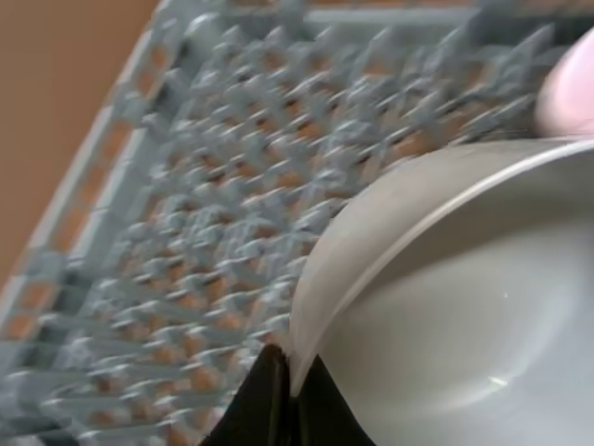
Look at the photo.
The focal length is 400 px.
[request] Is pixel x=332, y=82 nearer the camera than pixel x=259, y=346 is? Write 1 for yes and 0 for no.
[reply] 0
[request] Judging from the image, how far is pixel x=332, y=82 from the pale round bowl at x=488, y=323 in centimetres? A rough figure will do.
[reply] approximately 33cm
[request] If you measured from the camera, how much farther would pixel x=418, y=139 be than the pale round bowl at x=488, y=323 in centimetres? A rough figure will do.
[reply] approximately 23cm
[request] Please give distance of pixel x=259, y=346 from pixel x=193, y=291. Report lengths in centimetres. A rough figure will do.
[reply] approximately 9cm
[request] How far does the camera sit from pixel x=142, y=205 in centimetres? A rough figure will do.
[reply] approximately 43cm
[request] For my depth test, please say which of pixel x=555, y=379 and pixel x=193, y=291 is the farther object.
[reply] pixel x=193, y=291
